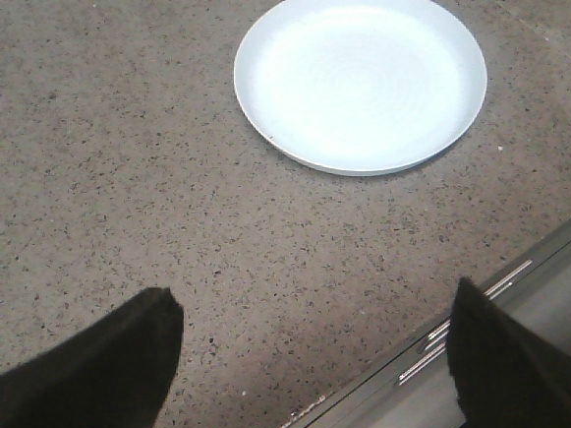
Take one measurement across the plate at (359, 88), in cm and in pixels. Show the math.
Physical size ~ 18.0 cm
Edges: (235, 87), (485, 87)
Size in pixels = 485 - 235 = 250 px
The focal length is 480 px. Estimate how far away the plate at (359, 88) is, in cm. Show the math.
Distance from the camera = focal length * physical size / size in pixels = 480 * 18.0 / 250 = 34.6 cm
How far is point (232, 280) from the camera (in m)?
0.297
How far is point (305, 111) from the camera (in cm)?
35.5
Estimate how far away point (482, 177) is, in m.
0.330
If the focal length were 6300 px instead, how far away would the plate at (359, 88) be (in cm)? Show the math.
Distance from the camera = focal length * physical size / size in pixels = 6300 * 18.0 / 250 = 453.6 cm
